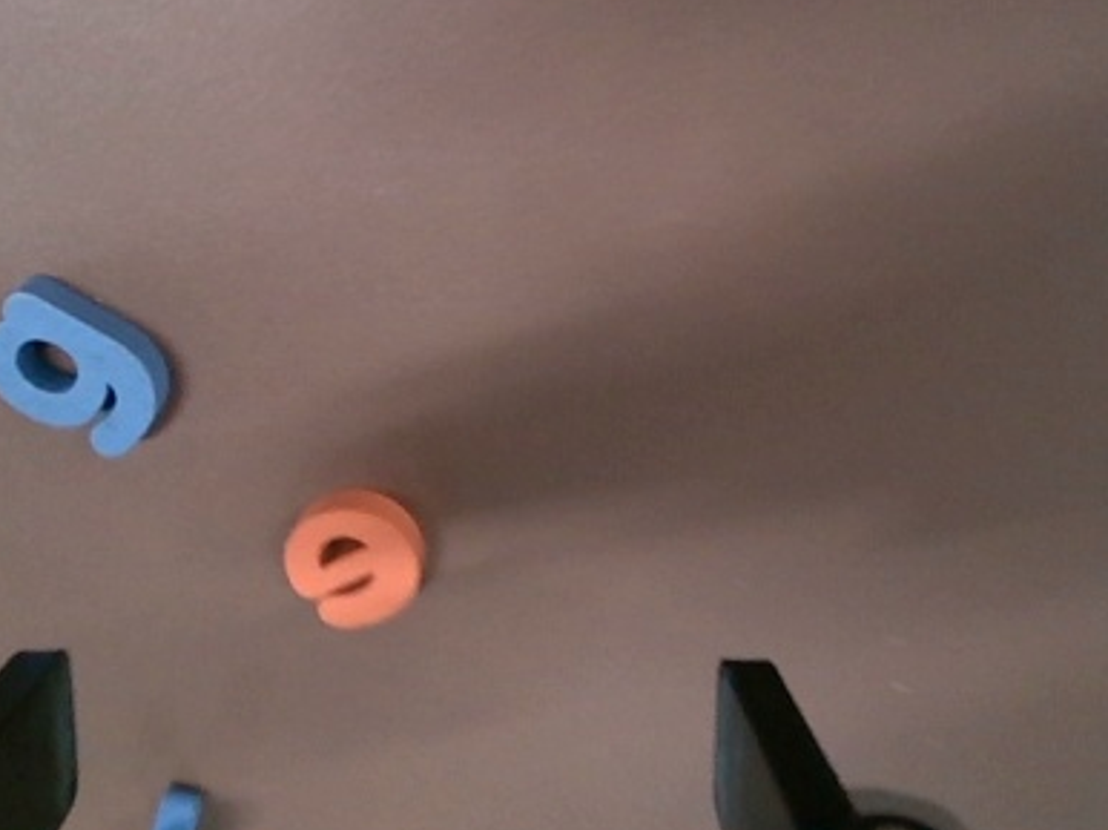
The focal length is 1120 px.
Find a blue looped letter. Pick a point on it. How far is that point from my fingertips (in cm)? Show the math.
Where the fingertips would meet: pixel (404, 684), depth ≈ 16.4 cm
Blue looped letter: pixel (116, 383), depth ≈ 20.1 cm
Ahead = object depth − fingertip depth = 20.1 − 16.4 = 3.7 cm
Right of the fingertips ≈ -5.5 cm
Down from the fingertips ≈ -4.1 cm
Distance = √(ahead² + right² + down²) = √(3.7² + (-5.5)² + (-4.1)²) = 7.8 cm
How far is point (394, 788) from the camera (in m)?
0.239
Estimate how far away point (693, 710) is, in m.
0.225
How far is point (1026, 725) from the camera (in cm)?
21.9
